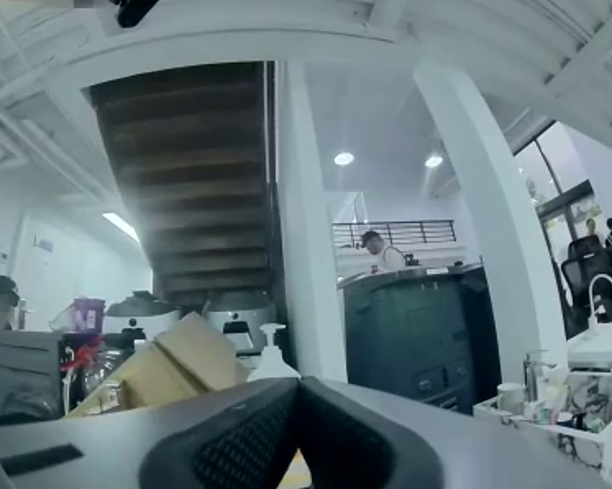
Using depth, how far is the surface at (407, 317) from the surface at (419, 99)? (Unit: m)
About 3.64 meters
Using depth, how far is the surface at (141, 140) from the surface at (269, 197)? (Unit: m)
About 1.17 meters
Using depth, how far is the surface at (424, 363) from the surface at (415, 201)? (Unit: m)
About 6.97 meters
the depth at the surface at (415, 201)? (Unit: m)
About 7.07 meters
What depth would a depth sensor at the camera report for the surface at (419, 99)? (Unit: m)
About 3.30 meters
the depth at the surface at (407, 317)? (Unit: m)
About 1.00 meters
